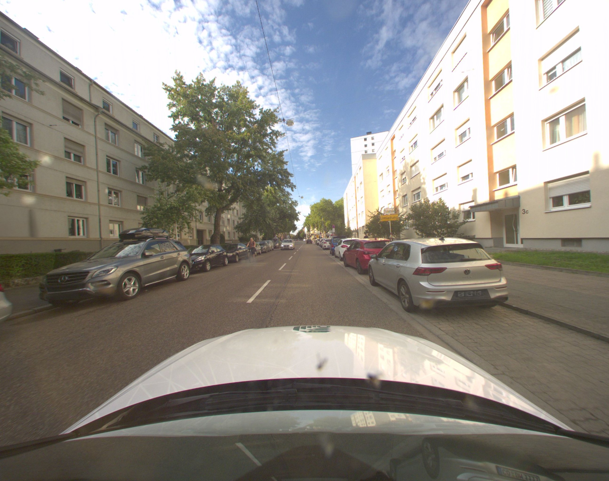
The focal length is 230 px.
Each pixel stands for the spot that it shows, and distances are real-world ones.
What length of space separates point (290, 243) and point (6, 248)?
24703 millimetres

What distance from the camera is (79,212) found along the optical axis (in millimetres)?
18498

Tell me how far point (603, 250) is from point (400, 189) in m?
21.7

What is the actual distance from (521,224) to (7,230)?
96.7 ft

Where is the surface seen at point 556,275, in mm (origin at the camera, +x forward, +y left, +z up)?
(6397, -6944, -1015)

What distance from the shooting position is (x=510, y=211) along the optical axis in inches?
518

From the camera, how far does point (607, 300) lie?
4.23 meters

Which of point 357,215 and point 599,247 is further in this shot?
point 357,215

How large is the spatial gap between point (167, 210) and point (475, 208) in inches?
816

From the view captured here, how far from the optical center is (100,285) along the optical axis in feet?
19.1

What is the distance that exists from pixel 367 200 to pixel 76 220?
37.0 metres

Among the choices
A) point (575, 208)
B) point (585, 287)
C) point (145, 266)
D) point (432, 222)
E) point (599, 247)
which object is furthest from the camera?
point (432, 222)

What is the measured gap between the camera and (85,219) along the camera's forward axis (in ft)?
62.8

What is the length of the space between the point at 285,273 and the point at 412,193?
825 inches

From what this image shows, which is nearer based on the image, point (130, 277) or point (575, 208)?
point (130, 277)

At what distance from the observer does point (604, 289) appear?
4.93 m

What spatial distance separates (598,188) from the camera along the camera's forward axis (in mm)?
8359

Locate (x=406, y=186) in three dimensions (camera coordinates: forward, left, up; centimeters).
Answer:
(2716, -1163, 623)

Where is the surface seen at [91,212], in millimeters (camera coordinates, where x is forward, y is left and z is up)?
(19494, 18608, 2278)

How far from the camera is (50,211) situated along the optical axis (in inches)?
644

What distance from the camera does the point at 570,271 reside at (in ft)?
22.4

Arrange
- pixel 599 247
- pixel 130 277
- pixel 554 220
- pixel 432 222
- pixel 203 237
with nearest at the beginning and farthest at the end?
1. pixel 130 277
2. pixel 599 247
3. pixel 554 220
4. pixel 432 222
5. pixel 203 237

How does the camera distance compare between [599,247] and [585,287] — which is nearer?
[585,287]
